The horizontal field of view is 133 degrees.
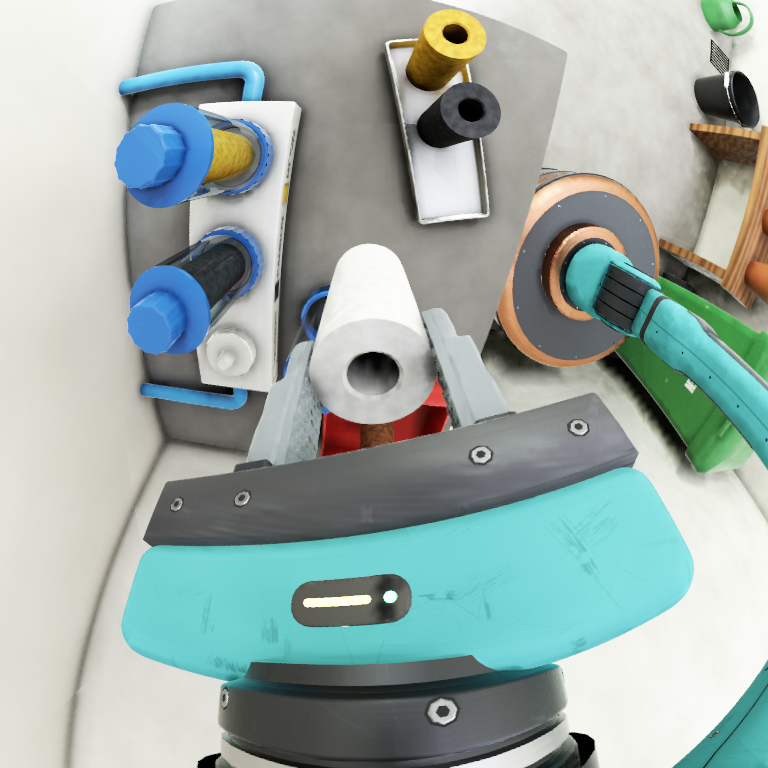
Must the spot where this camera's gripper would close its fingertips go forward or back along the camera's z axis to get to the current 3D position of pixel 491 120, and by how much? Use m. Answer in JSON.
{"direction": "forward", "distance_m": 0.043}

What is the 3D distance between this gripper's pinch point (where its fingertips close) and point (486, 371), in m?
0.066

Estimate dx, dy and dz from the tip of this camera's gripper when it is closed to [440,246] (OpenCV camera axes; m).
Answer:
(0.075, -0.151, 0.230)

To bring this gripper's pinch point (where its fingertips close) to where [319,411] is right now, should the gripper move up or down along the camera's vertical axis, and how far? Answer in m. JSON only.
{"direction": "down", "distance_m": 0.030}

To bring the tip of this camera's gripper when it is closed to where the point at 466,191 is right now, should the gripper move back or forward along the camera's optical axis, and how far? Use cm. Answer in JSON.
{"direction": "forward", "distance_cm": 18.5}

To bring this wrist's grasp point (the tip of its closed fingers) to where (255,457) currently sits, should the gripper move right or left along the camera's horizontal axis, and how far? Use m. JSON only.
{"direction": "left", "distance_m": 0.033}

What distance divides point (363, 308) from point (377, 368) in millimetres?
37

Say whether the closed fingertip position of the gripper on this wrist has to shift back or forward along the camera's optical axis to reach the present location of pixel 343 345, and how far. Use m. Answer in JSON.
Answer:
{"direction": "back", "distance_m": 0.032}

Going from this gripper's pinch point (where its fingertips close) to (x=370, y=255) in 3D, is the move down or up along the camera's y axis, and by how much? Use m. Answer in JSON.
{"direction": "up", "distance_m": 0.058}

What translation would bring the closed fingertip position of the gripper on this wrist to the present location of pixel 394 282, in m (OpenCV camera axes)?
(0.011, -0.030, 0.003)

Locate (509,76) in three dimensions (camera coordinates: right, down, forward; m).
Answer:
(0.147, -0.360, 0.248)

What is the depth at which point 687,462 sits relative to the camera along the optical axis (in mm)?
815

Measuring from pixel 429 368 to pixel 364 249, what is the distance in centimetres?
11.3

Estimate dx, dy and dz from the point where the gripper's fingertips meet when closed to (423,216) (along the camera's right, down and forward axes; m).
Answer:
(0.052, -0.179, 0.203)

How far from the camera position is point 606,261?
59.1 cm

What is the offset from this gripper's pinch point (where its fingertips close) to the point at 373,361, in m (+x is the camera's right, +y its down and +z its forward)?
(0.001, 0.008, 0.006)

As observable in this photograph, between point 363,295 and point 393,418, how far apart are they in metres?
0.054

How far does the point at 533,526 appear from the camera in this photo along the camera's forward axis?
4.4 cm

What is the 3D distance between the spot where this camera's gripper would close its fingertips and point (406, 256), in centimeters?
27.5

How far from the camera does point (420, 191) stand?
1.103 ft
